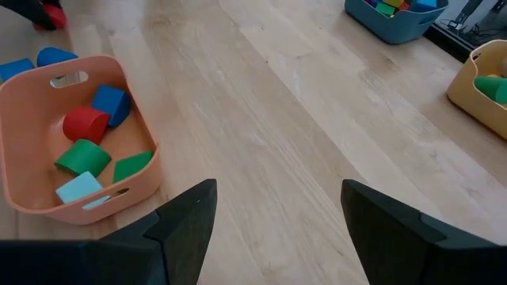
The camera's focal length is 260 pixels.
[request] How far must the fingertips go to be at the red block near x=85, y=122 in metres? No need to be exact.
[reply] 0.22 metres
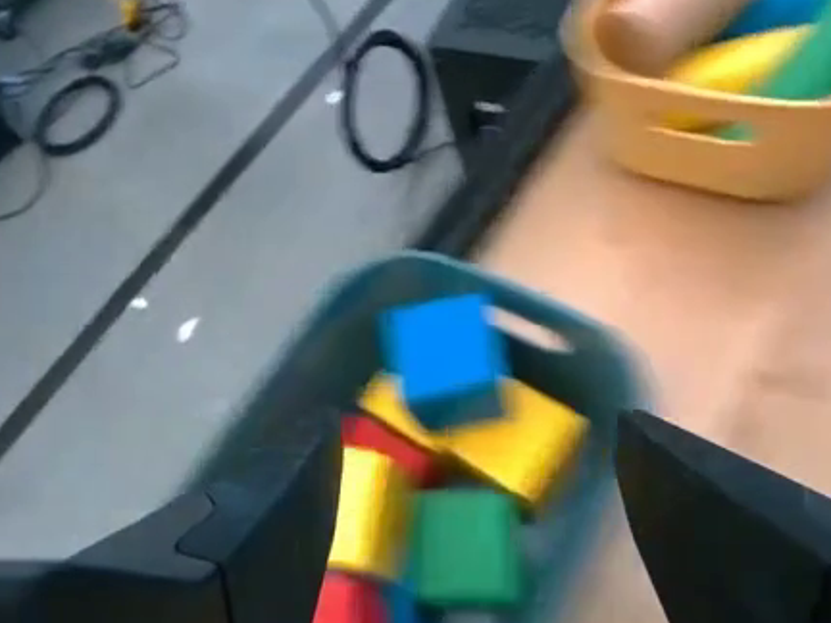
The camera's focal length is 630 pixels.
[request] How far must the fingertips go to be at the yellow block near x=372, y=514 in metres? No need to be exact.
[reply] 0.06 metres
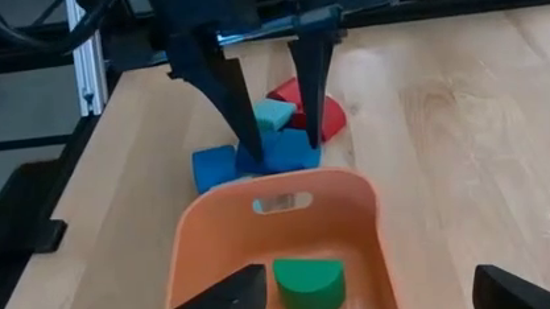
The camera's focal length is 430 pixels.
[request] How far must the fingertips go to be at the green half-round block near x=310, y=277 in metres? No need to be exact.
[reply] 0.12 metres
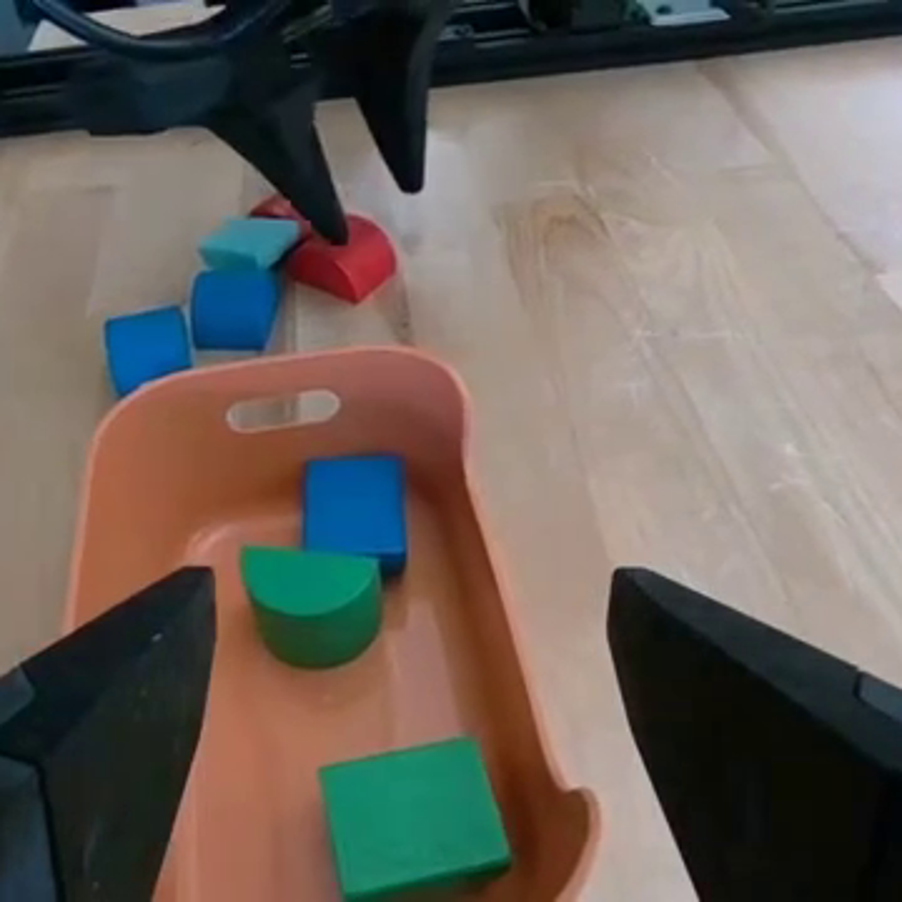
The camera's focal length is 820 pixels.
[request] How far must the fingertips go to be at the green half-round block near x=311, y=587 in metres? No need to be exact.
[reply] 0.11 metres
